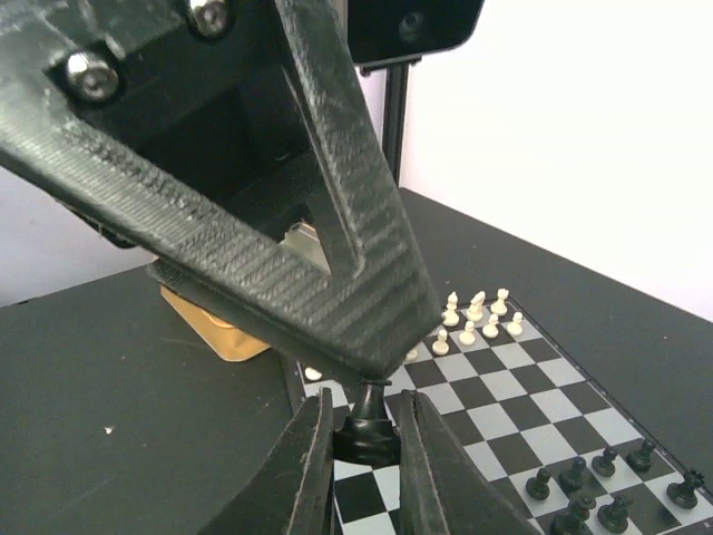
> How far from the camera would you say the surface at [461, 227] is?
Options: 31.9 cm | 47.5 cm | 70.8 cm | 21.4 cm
70.8 cm
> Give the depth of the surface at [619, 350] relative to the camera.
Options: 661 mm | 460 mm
460 mm
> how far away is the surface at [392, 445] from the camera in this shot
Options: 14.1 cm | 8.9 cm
8.9 cm
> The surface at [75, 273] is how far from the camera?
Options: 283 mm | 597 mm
597 mm
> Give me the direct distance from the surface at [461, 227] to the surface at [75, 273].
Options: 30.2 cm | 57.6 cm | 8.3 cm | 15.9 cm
57.6 cm
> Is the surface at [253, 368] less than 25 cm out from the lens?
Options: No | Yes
No
